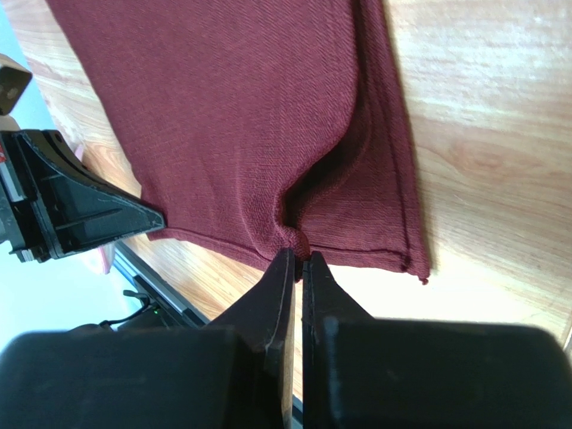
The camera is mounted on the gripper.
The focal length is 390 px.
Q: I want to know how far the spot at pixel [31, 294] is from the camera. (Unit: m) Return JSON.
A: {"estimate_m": 0.705}
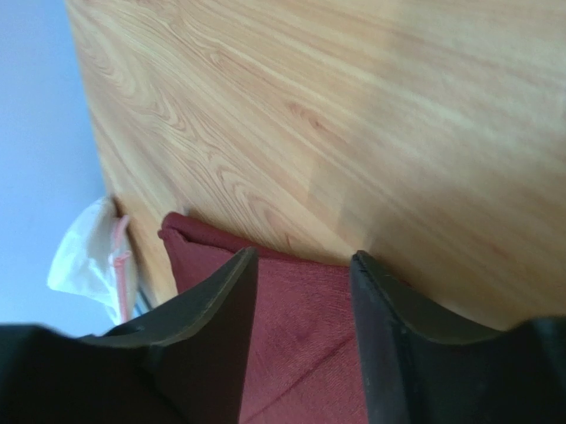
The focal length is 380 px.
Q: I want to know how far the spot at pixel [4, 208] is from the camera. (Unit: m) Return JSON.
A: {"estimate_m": 0.626}
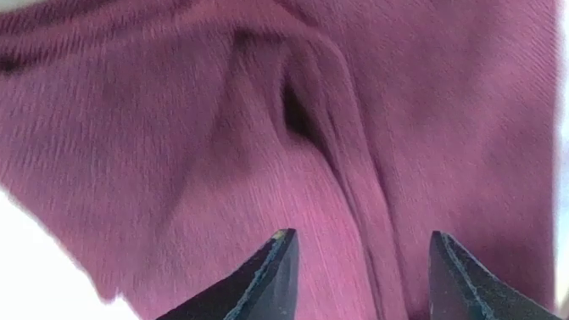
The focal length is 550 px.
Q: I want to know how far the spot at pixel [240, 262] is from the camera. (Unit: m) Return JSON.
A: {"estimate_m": 0.185}
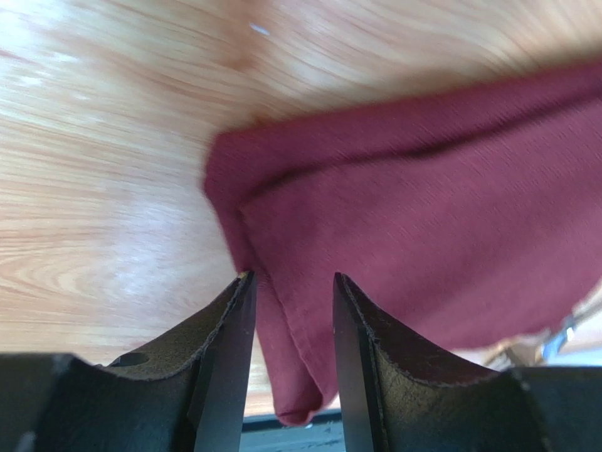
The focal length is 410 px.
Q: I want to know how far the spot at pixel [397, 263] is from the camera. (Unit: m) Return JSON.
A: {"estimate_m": 0.195}
